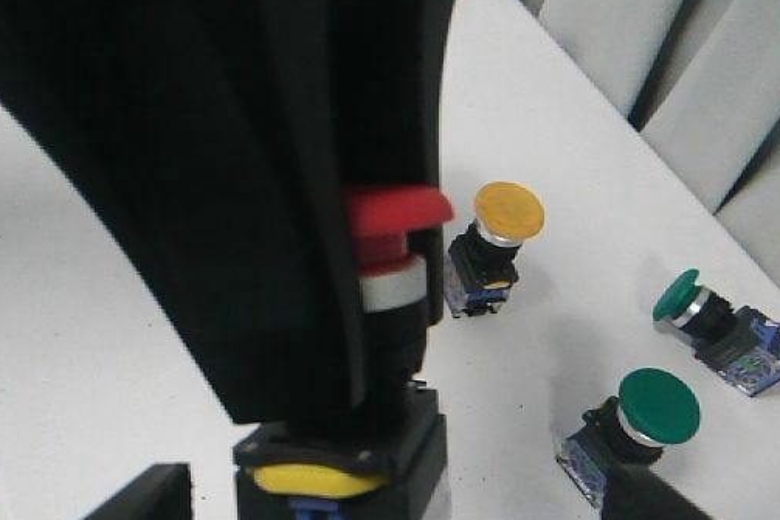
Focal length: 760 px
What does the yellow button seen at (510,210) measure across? 3.5 cm.
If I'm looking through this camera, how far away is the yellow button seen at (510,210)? 40.0 cm.
